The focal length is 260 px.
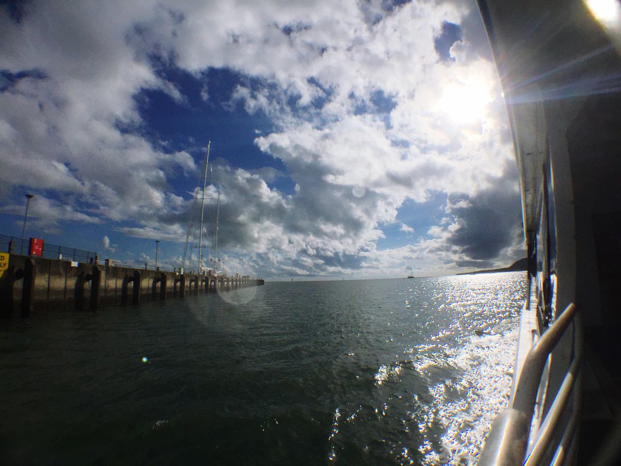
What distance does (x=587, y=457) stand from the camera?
2166 millimetres

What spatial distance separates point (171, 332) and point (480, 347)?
48.9 ft

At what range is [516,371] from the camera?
376cm

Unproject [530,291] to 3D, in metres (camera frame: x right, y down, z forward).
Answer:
(10.23, 2.70, 11.92)

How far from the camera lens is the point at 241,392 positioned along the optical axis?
6.63 metres

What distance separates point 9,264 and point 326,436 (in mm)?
21320

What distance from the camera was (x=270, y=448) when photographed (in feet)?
15.2

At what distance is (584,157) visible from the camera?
3648 mm

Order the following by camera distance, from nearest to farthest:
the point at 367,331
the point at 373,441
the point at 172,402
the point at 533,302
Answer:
the point at 373,441 → the point at 172,402 → the point at 533,302 → the point at 367,331

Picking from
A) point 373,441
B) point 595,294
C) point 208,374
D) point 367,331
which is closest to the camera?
point 595,294

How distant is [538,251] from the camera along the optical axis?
7109 mm

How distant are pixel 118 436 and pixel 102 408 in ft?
4.45

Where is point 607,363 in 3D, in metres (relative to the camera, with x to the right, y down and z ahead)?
(3.52, 1.55, 3.04)

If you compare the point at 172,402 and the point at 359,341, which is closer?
the point at 172,402

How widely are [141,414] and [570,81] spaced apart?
9.02 metres

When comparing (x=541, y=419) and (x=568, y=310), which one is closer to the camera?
(x=568, y=310)

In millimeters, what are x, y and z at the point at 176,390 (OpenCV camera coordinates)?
(-3487, 4080, 6652)

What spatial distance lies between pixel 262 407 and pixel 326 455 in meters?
2.03

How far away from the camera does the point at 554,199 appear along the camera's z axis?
10.3 feet

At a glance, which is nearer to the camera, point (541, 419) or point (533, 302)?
point (541, 419)

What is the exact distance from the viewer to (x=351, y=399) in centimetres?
638

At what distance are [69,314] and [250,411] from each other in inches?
783

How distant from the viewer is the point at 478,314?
21.6 metres
